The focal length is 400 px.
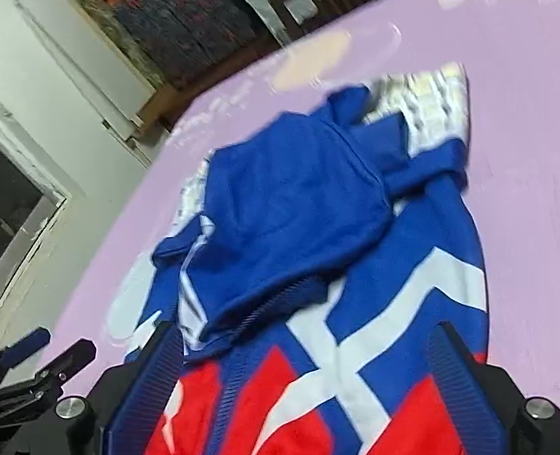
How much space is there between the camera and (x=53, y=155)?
50.05 inches

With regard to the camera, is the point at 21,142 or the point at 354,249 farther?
the point at 21,142

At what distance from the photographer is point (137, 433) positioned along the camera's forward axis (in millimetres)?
78

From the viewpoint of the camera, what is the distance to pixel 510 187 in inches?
9.10

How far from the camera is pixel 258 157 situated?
386mm

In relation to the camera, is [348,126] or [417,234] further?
[348,126]

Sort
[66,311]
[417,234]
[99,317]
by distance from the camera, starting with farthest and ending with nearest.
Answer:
1. [66,311]
2. [99,317]
3. [417,234]

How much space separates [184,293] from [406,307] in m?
0.188

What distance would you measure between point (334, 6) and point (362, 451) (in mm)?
1101

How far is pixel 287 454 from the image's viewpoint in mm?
193

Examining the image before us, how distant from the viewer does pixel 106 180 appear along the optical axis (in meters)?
1.429

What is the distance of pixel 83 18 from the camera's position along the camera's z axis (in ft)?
4.391

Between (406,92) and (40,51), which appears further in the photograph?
(40,51)

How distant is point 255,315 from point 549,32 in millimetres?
390

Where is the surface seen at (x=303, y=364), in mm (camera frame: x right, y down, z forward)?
(14, 84, 235)

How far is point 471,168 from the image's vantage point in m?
0.266

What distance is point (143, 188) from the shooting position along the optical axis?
0.719 metres

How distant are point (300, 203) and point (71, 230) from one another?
4.106 ft

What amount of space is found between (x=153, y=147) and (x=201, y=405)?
1506 mm

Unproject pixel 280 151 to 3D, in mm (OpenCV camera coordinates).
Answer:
(0, -68, 355)

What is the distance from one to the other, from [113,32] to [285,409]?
5.563 ft

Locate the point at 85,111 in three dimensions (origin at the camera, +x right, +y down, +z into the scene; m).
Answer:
(-0.758, -0.444, 1.377)

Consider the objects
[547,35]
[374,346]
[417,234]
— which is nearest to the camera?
[374,346]
